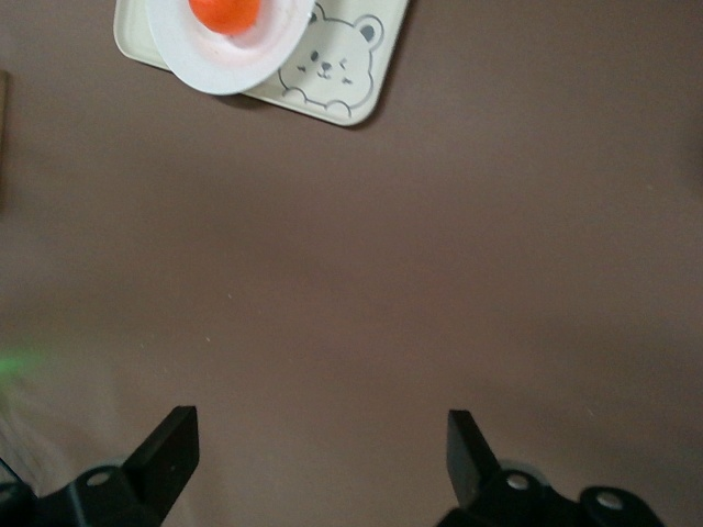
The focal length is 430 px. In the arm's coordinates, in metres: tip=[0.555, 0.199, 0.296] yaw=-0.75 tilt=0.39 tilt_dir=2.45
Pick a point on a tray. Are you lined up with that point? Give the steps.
Tray: at (331, 79)
Spot straight below the gripper: (451, 286)
Error right in the picture ≈ -0.132 m
Error up in the picture ≈ 0.216 m
Picture right, in the arm's axes = (cos(yaw), sin(yaw)) = (cos(-0.75), sin(-0.75)) = (0.732, -0.682)
Picture up, in the arm's axes = (-sin(yaw), cos(yaw)) = (0.682, 0.732)
Move = error right × picture right + error up × picture up = -0.132 × (0.732, -0.682) + 0.216 × (0.682, 0.732) = (0.051, 0.248) m
New position = tip + move = (0.555, 0.199) + (0.051, 0.248) = (0.606, 0.447) m
Length of the move = √(0.051² + 0.248²) = 0.253 m
Lined up (within 0.02 m)? 0.253 ≥ 0.02, so no
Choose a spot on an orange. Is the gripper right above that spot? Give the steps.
Orange: at (227, 17)
Spot straight below the gripper: (451, 286)
Error right in the picture ≈ -0.227 m
Error up in the picture ≈ 0.278 m
Picture right, in the arm's axes = (cos(yaw), sin(yaw)) = (cos(-0.75), sin(-0.75)) = (0.732, -0.682)
Picture up, in the arm's axes = (-sin(yaw), cos(yaw)) = (0.682, 0.732)
Move = error right × picture right + error up × picture up = -0.227 × (0.732, -0.682) + 0.278 × (0.682, 0.732) = (0.023, 0.358) m
New position = tip + move = (0.555, 0.199) + (0.023, 0.358) = (0.578, 0.557) m
Length of the move = √(0.023² + 0.358²) = 0.359 m
Lined up (within 0.02 m)? 0.359 ≥ 0.02, so no
